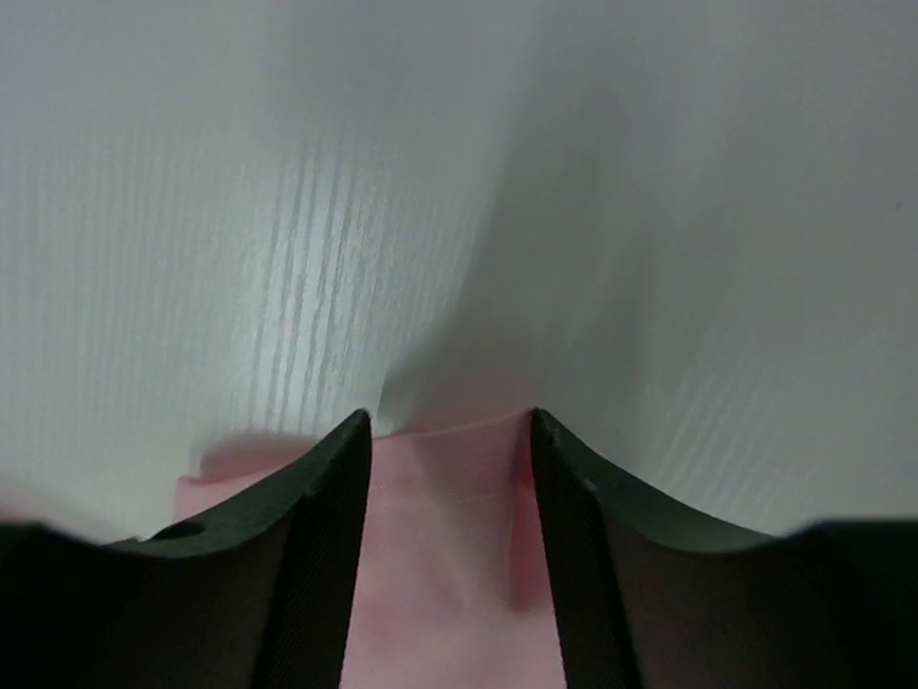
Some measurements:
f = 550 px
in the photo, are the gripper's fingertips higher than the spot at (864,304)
no
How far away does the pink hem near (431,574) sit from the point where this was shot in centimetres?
16.6
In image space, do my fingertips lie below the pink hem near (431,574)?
no
